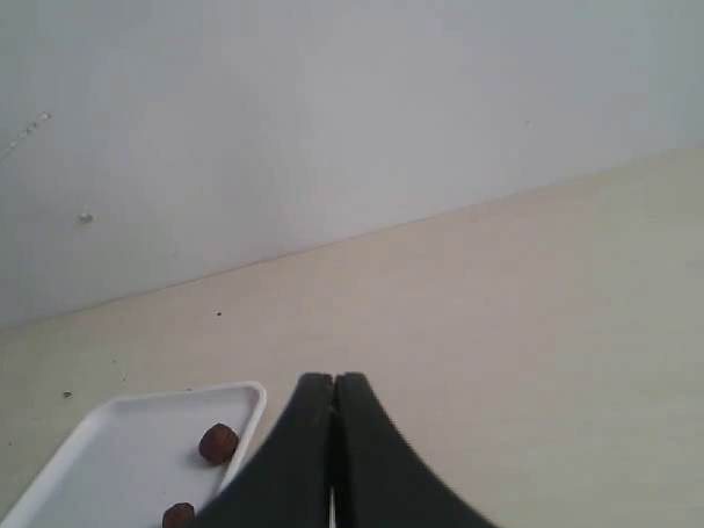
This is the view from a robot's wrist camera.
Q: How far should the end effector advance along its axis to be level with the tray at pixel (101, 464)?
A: Approx. 28.3 centimeters.
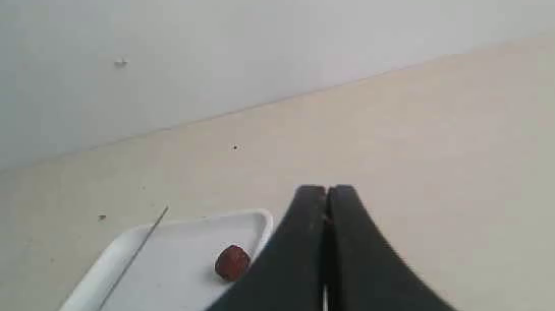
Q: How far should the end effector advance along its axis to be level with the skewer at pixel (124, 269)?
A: Approx. 29.6 centimeters.
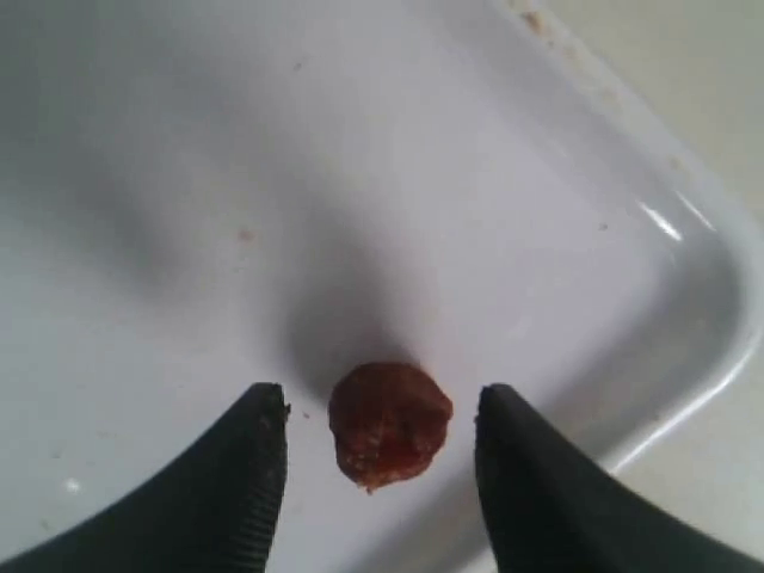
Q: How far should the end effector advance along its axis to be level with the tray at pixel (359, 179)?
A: Approx. 2.8 centimeters.
